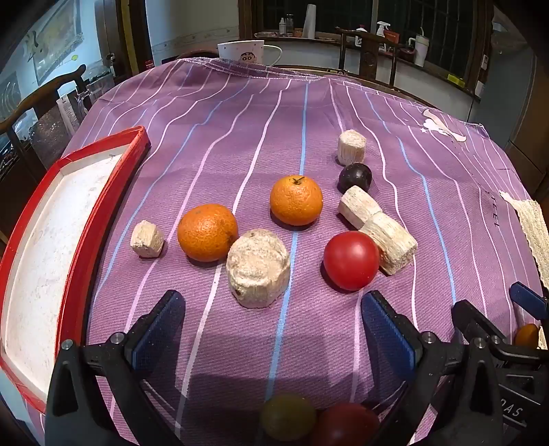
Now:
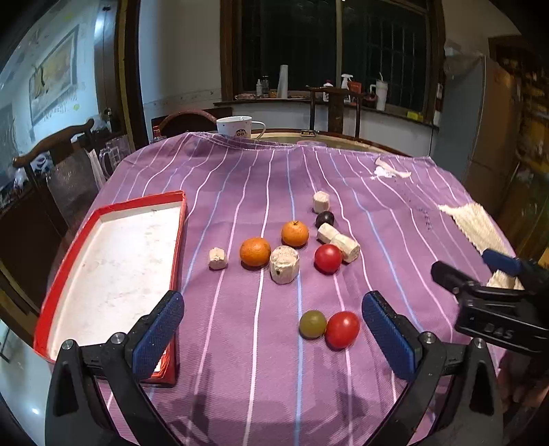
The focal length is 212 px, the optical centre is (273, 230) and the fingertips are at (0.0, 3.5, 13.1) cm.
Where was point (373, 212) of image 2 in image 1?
[432, 180]
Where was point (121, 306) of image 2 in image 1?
[44, 298]
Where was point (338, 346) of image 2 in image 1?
out of view
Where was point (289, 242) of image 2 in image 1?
[281, 216]
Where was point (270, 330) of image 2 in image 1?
[213, 394]
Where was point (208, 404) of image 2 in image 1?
out of view
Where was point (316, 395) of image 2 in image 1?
out of view
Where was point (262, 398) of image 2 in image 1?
out of view
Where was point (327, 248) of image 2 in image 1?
[352, 240]
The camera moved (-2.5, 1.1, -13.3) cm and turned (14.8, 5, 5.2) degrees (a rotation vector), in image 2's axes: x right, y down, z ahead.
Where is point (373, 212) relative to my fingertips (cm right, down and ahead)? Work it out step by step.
In image 1: (432, 180)
Lens distortion: too large to triangulate
Depth ~ 32.0 cm
Right of the camera ~ 16.5 cm
Down from the camera ~ -2.9 cm
Offset = (right, down, depth) - fingertips = (16.5, -2.9, 32.0) - (0.0, 3.5, 13.1) = (16.5, -6.4, 18.9) cm
Is that point where the fingertips would close? no
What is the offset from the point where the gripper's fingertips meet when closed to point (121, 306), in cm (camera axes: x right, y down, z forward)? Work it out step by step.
In image 1: (44, 298)
Lens distortion: too large to triangulate
Depth ~ 18.8 cm
Right of the camera ~ -17.6 cm
Down from the camera ~ 8.8 cm
Offset = (right, down, depth) - fingertips = (-17.6, 8.8, 18.8) - (0.0, 3.5, 13.1) = (-17.6, 5.3, 5.7) cm
Is that point where the fingertips would close? no
